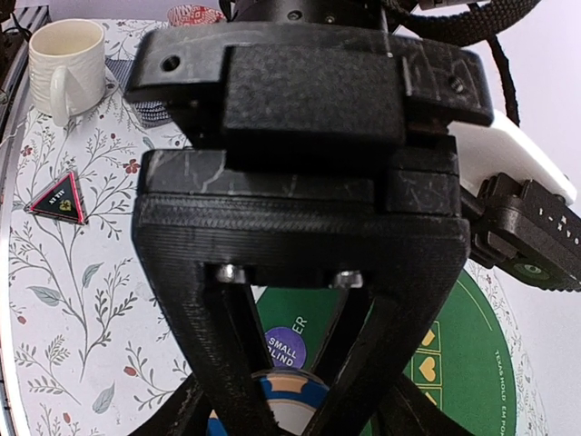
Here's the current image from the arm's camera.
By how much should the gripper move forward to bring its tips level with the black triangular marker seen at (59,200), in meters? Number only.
0.161

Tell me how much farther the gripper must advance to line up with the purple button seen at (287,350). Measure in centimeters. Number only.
12.8

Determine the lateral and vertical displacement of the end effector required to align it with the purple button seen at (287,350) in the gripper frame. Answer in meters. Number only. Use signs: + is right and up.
-0.005, -0.138

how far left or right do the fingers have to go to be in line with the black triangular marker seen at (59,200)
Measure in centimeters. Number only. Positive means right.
-22.3

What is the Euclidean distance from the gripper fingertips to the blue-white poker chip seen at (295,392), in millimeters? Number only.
27

